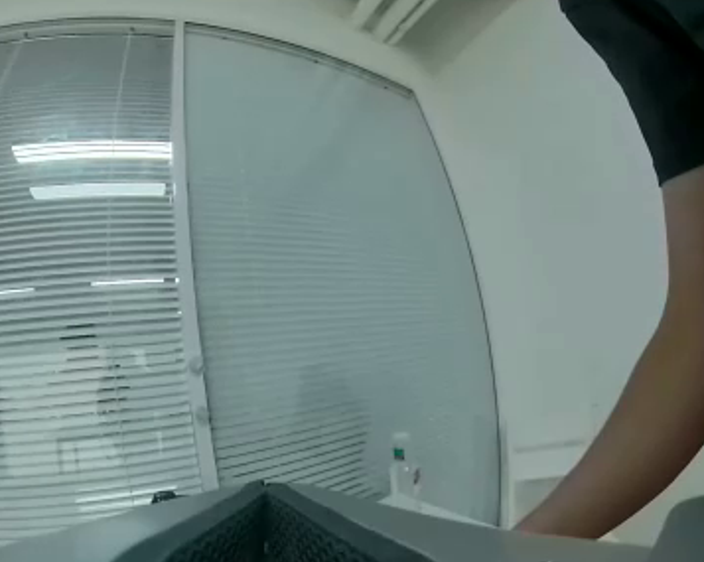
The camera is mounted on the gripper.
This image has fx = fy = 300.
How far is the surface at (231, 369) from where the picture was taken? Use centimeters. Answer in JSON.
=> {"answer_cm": 60}
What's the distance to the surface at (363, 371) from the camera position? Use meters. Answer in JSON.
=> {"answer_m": 0.80}
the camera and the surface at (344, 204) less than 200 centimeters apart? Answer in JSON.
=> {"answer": true}
